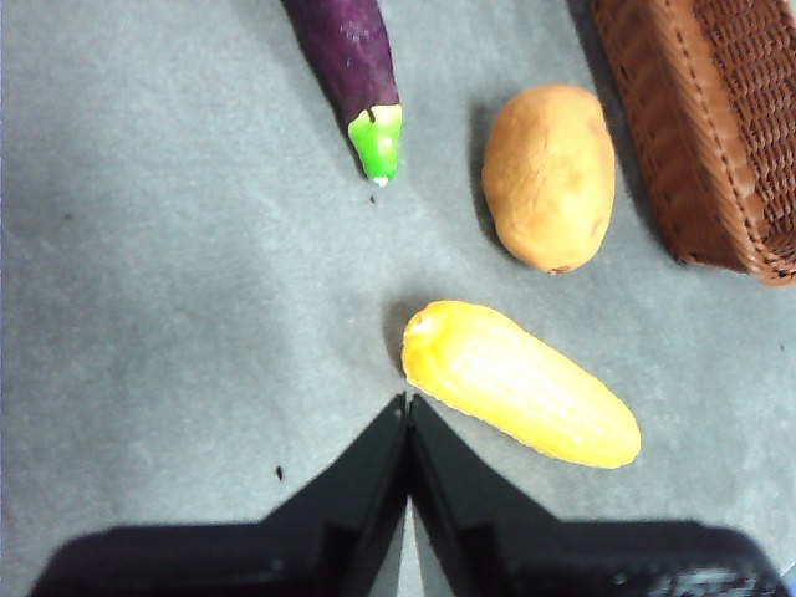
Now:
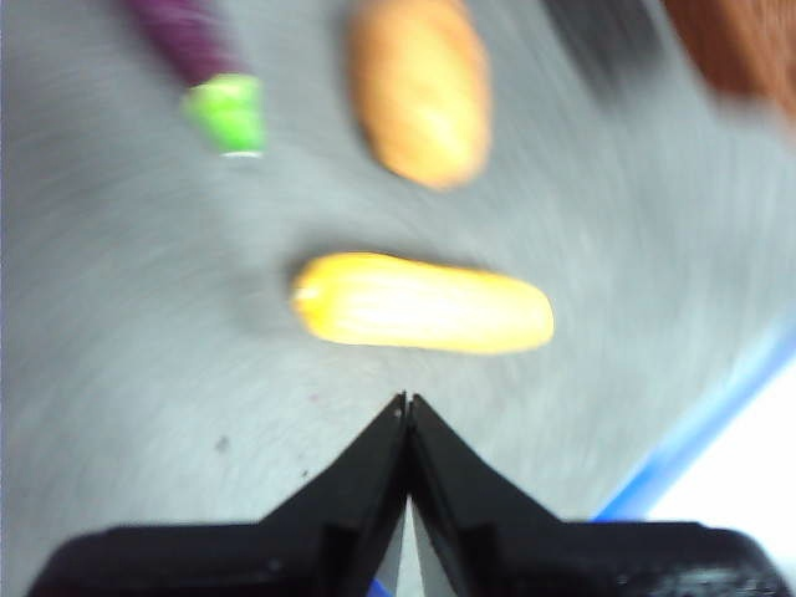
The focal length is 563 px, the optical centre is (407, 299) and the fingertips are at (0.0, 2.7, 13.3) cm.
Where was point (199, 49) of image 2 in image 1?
[369, 73]
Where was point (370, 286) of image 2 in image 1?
[488, 338]
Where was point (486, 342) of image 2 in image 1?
[568, 447]
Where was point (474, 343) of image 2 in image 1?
[555, 445]
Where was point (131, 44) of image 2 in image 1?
[294, 69]
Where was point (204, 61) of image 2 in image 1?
[371, 85]
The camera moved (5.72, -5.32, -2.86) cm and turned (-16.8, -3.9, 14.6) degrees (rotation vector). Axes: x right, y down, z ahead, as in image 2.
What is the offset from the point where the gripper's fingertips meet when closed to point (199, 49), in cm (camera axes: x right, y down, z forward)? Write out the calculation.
In image 1: (369, 73)
Lens distortion: small
Without the rotation = (369, 73) rotated by (16.8, 3.9, -14.6) degrees = (315, -131)
Disparity in y = -131 - 49 = -180 px
Pixels from centre = -131 - 299 = -430 px
Depth = (focal length * move down - pixels from centre * move ahead) / disparity = (563 * (-5.32) - (-430) * (-2.86)) / (-180) = (-2995.16 - 1229.8) / (-180) = -4224.96 / (-180) = 23.5 cm
Right of the camera = (x - centre x) * depth / focal length = (199 - 407) * 23.5 / 563 = -8.7 cm
Down from the camera = (y - centre y) * depth / focal length = (49 - 299) * 23.5 / 563 = -10.4 cm
From the fingertips = (right, down, depth) - fingertips = (-8.7, -10.4, 23.5) - (0.0, 2.7, 13.3) = (-8.7, -13.1, 10.2) cm
Between the fingers? no
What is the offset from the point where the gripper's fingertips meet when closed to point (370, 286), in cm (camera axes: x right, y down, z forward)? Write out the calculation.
In image 1: (488, 338)
Lens distortion: small
Without the rotation = (488, 338) rotated by (16.8, 3.9, -14.6) degrees = (516, 144)
Disparity in x = 516 - 370 = 146 px
Pixels from centre = 516 - 407 = 109 px
Depth = (focal length * move right - pixels from centre * move ahead) / disparity = (563 * 5.72 - 109 * (-2.86)) / 146 = (3220.36 - (-311.74)) / 146 = 3532.1 / 146 = 24.2 cm
Right of the camera = (x - centre x) * depth / focal length = (370 - 407) * 24.2 / 563 = -1.6 cm
Down from the camera = (y - centre y) * depth / focal length = (286 - 299) * 24.2 / 563 = -0.6 cm
From the fingertips = (right, down, depth) - fingertips = (-1.6, -0.6, 24.2) - (0.0, 2.7, 13.3) = (-1.6, -3.3, 10.9) cm
Between the fingers? no
